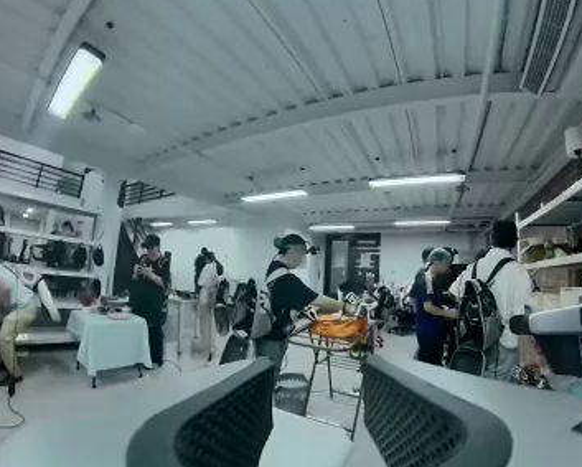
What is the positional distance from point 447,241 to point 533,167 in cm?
198.5

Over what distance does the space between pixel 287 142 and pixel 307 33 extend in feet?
5.391

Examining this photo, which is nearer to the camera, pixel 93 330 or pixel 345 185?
pixel 93 330

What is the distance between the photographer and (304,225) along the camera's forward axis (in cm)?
489.3

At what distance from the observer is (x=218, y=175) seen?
14.120ft

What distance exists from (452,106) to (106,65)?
3235 millimetres

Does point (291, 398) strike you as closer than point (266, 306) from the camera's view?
No

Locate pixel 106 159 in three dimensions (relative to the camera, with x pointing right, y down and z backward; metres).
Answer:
(-2.930, -1.151, -3.399)

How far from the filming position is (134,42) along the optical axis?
1506 mm

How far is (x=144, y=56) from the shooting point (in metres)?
1.677

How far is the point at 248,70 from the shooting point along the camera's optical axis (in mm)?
1887

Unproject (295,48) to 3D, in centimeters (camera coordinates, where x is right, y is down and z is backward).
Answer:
(1.4, -140.1, -162.5)

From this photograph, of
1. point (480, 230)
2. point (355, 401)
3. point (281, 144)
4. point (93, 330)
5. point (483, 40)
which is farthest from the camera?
point (480, 230)

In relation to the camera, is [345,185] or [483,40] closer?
[483,40]

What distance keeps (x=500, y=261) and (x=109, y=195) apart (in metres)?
4.875

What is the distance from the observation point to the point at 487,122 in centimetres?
203.6

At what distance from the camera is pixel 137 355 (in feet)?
7.407

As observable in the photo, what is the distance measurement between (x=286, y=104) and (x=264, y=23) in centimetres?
94.3

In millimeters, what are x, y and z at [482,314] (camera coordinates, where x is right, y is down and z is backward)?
(1176, 512, -1245)

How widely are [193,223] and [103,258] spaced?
7.109ft

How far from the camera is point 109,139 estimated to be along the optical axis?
3078 mm

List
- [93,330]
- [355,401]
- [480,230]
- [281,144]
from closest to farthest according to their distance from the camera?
[93,330]
[355,401]
[281,144]
[480,230]

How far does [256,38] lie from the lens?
154.7 cm
